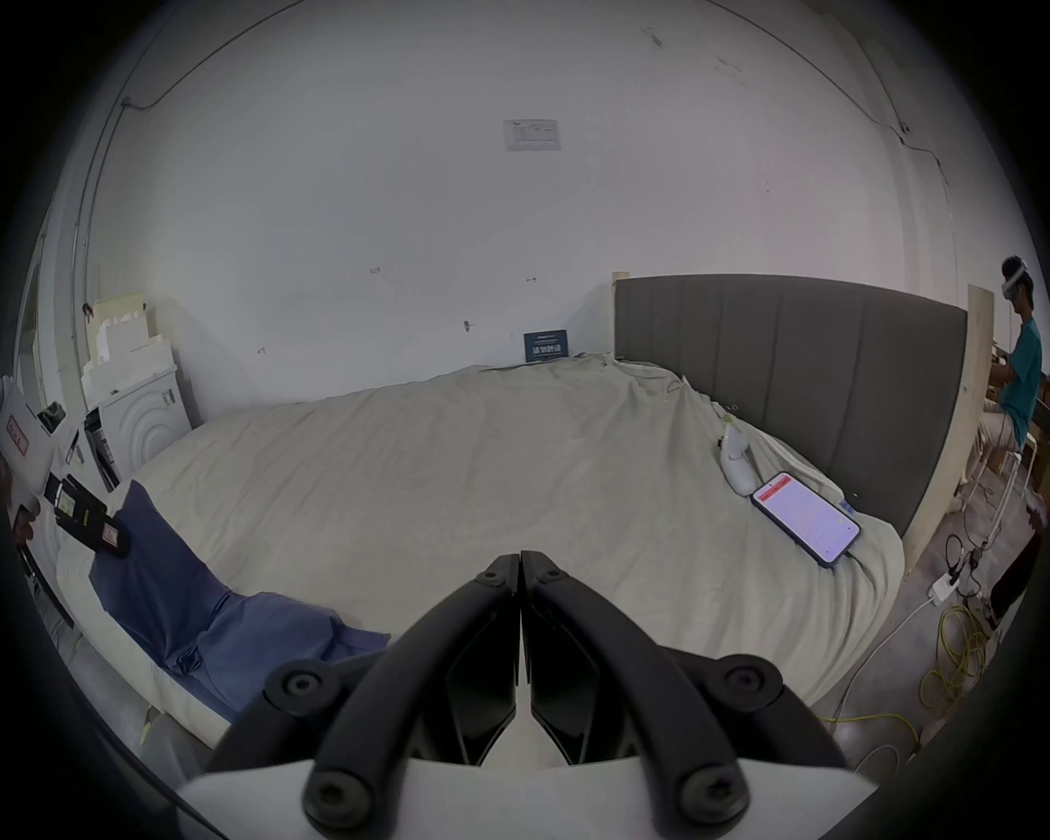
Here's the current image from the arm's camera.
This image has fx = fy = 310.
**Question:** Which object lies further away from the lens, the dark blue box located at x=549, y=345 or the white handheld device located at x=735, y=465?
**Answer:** dark blue box

